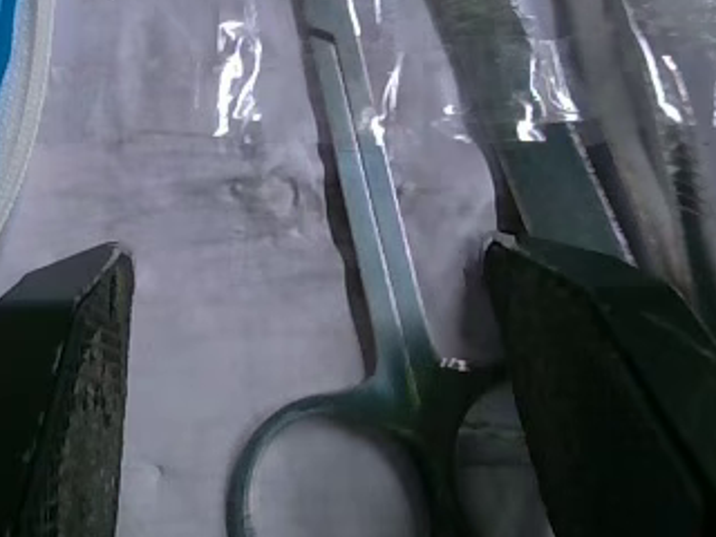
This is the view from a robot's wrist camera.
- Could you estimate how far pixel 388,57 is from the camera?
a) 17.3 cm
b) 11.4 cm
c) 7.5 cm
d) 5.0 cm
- b) 11.4 cm
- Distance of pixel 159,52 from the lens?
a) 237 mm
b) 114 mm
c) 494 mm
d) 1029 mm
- b) 114 mm
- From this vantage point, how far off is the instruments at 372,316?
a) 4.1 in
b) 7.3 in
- a) 4.1 in
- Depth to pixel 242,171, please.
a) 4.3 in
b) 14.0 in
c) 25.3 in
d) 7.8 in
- a) 4.3 in
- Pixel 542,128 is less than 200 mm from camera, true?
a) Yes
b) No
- a) Yes
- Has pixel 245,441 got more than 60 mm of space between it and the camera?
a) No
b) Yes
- b) Yes
